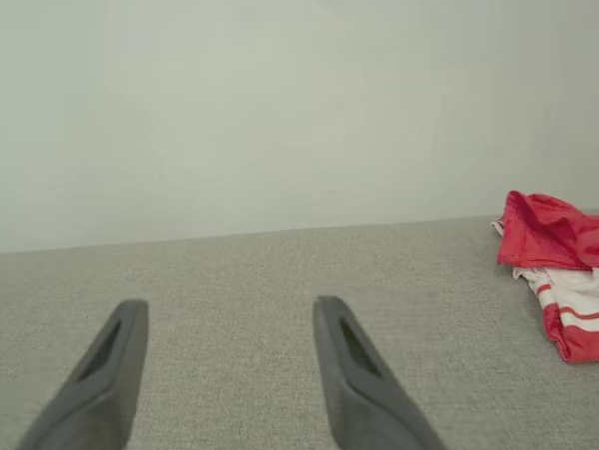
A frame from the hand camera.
Operator: From the viewpoint of this shot, is the point at (468, 368) under 62 cm away?
Robot: yes
Operator: Range to the point at (512, 68)? Report lengths in cm.
Robot: 59 cm.
Operator: Estimate the distance that separates the point at (355, 157) and the point at (512, 68). Report lengths in cm.
Robot: Around 19 cm.
Operator: whether the point at (33, 188) is farther from the viewer than the point at (5, 402)
Robot: yes
Operator: Report the point-to-point distance between the point at (33, 188) and the point at (259, 310). Report lengths in cm.
Robot: Just about 46 cm.
